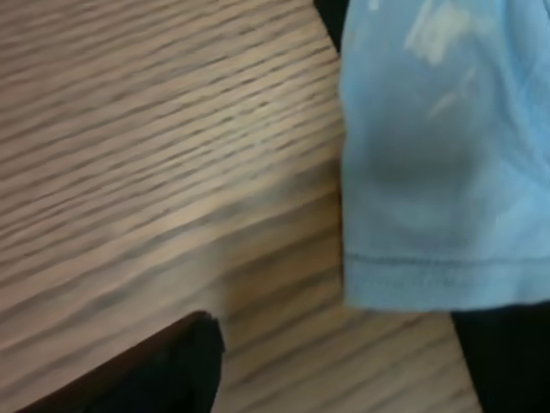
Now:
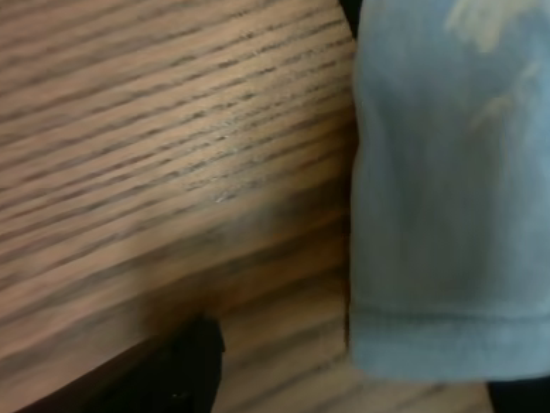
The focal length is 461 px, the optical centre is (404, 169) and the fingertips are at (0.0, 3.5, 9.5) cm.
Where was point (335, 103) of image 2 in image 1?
[327, 106]
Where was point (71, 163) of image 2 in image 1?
[141, 156]
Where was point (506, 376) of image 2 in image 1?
[463, 308]
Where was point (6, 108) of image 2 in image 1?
[96, 118]
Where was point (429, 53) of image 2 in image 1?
[393, 66]
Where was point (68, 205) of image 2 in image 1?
[140, 186]
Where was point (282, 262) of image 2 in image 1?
[292, 224]
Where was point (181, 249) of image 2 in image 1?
[218, 217]
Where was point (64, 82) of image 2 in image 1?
[136, 98]
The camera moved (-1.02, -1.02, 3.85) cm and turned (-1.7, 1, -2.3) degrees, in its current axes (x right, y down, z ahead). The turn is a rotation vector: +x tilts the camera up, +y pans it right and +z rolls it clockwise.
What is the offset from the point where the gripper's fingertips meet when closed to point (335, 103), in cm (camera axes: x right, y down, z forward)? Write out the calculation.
Match in image 1: (327, 106)
Lens distortion: small
With the camera's turn undone = (327, 106) rotated by (1.7, -1, 2.3) degrees = (321, 89)
Disparity in x = 321 − 335 = -14 px
Pixels from centre = 321 − 404 = -83 px
Depth = (focal length × move right − pixels from centre × move ahead) / disparity = (461 × (-1.02) − (-83) × 3.85) / (-14) = (-470.22 − (-319.55)) / (-14) = -150.67 / (-14) = 10.8 cm
Right of the camera = (x − centre x) × depth / focal length = (335 − 404) × 10.8 / 461 = -1.6 cm
Down from the camera = (y − centre y) × depth / focal length = (103 − 169) × 10.8 / 461 = -1.5 cm
Offset = (right, down, depth) − fingertips = (-1.6, -1.5, 10.8) − (0.0, 3.5, 9.5) = (-1.6, -5.0, 1.3) cm
Is that point where the fingertips would close? no
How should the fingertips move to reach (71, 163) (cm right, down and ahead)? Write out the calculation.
Match in image 1: (141, 156)
Lens distortion: small
With the camera's turn undone = (141, 156) rotated by (1.7, -1, 2.3) degrees = (131, 131)
Disparity in x = 131 − 71 = 60 px
Pixels from centre = 131 − 404 = -273 px
Depth = (focal length × move right − pixels from centre × move ahead) / disparity = (461 × (-1.02) − (-273) × 3.85) / 60 = (-470.22 − (-1051.05)) / 60 = 580.83 / 60 = 9.7 cm
Right of the camera = (x − centre x) × depth / focal length = (71 − 404) × 9.7 / 461 = -7.0 cm
Down from the camera = (y − centre y) × depth / focal length = (163 − 169) × 9.7 / 461 = -0.1 cm
Offset = (right, down, depth) − fingertips = (-7.0, -0.1, 9.7) − (0.0, 3.5, 9.5) = (-7.0, -3.6, 0.2) cm
Is that point where the fingertips would close? no
